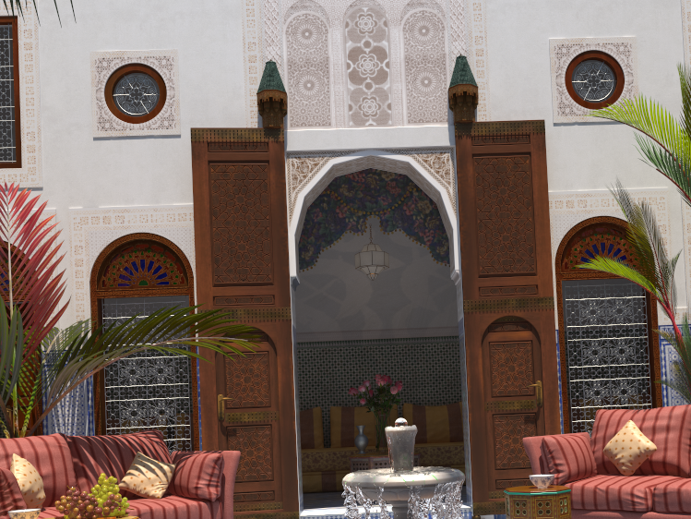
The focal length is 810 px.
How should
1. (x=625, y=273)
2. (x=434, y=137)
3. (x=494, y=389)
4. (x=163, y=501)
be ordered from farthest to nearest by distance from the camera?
(x=434, y=137)
(x=494, y=389)
(x=625, y=273)
(x=163, y=501)

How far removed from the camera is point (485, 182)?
5.21 meters

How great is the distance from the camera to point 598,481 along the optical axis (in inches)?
149

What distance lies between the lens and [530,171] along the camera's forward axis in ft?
17.1

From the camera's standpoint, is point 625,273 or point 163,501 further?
point 625,273

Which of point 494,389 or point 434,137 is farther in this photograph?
point 434,137

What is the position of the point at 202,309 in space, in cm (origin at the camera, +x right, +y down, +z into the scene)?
(-88, 31, 505)

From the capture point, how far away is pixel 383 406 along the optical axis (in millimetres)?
5895

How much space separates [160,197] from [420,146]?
5.51 ft

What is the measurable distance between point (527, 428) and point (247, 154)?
2449 millimetres

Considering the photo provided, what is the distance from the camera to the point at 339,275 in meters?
7.53

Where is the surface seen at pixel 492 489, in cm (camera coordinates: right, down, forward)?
(91, 142, 484)

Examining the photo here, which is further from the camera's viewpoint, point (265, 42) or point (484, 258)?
point (265, 42)

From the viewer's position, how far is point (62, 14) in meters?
5.56

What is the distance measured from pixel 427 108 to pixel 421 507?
3.24 metres

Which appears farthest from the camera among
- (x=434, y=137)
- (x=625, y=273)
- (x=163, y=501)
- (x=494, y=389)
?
(x=434, y=137)

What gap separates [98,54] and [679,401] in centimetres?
430

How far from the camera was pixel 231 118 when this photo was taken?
5.40 m

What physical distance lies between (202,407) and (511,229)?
2227 millimetres

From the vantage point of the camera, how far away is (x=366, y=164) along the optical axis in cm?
550

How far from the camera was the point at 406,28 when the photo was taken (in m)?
5.49

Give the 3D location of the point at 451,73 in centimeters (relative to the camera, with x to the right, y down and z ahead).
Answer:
(69, -118, 542)

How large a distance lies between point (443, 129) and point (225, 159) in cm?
139
